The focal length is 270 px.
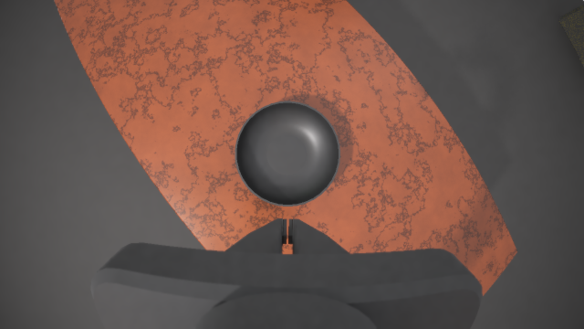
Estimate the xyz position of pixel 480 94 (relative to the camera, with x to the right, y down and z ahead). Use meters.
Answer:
(1.138, -0.421, 1.317)

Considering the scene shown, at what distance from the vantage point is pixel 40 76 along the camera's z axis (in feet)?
3.72

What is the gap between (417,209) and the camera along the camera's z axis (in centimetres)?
49.3

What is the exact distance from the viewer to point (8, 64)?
3.626 feet

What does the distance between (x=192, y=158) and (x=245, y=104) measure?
137 mm

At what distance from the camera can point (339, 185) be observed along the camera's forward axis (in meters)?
0.48

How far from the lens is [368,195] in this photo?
0.49 m

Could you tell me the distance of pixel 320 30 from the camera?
1.607 feet

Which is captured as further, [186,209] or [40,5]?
[40,5]

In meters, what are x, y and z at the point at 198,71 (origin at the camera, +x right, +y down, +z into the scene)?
(-0.178, -0.176, 0.471)

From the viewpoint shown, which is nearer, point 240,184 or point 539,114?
point 240,184

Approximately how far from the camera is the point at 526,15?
1.40 metres

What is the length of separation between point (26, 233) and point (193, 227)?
67.00 inches

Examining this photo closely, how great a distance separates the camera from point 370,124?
49.1cm

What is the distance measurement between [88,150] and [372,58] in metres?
1.42

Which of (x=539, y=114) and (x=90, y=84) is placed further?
(x=539, y=114)

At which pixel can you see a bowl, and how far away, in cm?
[287,153], 47.4 cm

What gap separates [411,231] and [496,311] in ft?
5.52
